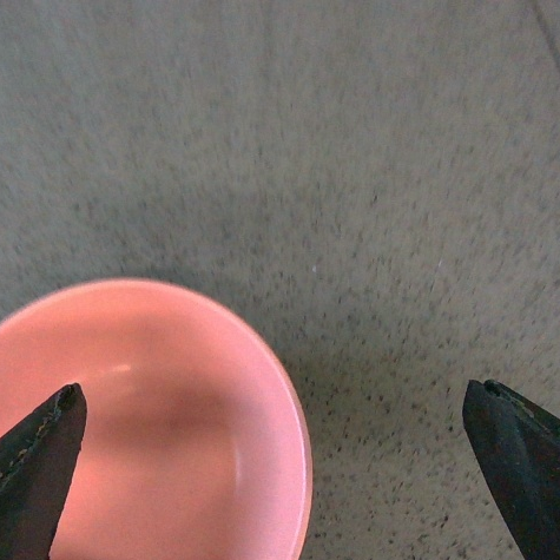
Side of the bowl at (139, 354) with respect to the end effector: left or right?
Going by the photo, left.
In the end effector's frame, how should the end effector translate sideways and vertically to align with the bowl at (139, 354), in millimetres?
Go 44 mm to the left and 56 mm down.
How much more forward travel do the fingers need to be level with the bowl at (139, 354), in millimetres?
85 mm or so.
